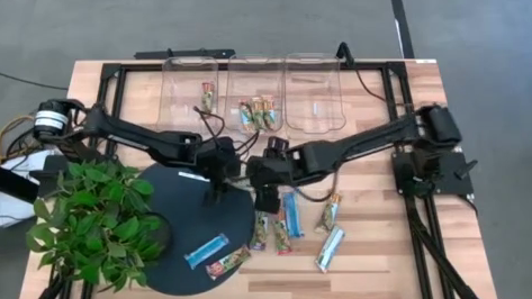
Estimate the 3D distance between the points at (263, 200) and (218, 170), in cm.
13.4
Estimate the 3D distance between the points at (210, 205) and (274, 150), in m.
0.21
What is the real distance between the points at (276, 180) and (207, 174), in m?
0.22
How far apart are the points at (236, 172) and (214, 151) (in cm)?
10.4
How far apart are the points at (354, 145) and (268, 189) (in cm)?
26.9
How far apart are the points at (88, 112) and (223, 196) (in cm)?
38.0
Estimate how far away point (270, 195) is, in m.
0.86
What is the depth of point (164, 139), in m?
0.79
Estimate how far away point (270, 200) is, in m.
0.85
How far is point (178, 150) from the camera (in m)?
0.80
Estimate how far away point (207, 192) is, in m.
0.91
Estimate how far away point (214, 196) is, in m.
0.89
